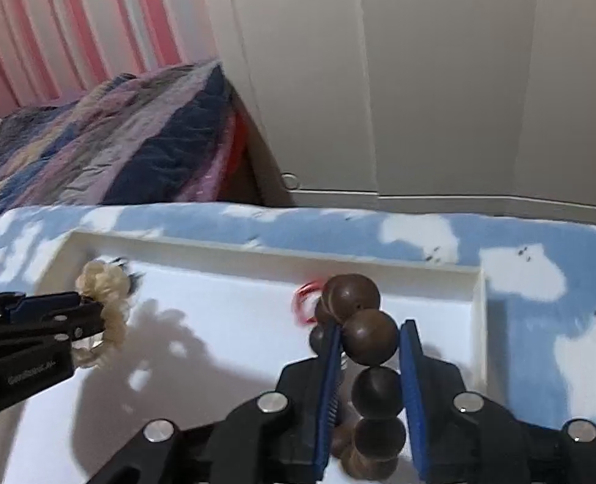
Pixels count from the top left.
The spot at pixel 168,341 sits 242 millimeters from the camera.
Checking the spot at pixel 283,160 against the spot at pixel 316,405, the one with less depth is the spot at pixel 316,405.
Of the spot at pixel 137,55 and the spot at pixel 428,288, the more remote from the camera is the spot at pixel 137,55.
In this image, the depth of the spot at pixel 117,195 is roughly 753 millimeters.
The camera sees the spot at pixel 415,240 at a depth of 251 millimeters.
